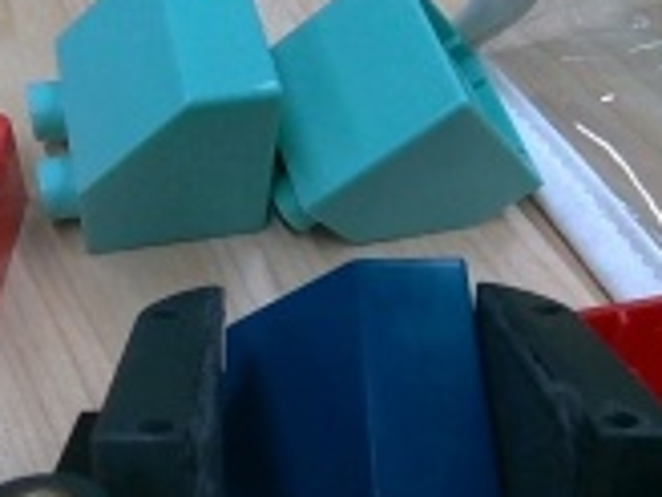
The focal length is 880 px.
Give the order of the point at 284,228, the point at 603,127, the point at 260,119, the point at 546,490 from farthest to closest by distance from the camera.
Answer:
the point at 603,127
the point at 284,228
the point at 260,119
the point at 546,490

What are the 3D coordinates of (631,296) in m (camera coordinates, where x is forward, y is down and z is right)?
(0.142, 0.008, 0.047)

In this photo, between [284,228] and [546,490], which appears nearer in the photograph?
[546,490]

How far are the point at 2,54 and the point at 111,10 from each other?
36 mm

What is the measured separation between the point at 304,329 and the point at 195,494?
2.6 centimetres

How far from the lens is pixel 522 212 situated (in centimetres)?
15.4

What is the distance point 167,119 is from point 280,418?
47mm

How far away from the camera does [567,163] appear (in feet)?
0.507

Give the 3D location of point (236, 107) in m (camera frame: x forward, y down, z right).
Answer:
(0.117, -0.019, -0.013)

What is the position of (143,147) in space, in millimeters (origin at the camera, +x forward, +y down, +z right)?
(119, -14, -26)

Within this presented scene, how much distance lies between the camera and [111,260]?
13.6 centimetres

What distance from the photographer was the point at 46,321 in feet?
0.420

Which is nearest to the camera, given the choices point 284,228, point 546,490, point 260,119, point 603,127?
point 546,490

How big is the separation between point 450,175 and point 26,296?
0.067 m

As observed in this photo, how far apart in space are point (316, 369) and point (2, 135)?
0.064m

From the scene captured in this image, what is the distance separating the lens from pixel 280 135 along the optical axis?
13.7 cm

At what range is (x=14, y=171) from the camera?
0.130 metres

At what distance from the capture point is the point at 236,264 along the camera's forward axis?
0.139 metres

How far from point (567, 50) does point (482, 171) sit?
5.4 centimetres

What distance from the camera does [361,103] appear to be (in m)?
0.131

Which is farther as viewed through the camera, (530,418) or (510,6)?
(510,6)

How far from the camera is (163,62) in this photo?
4.72 inches
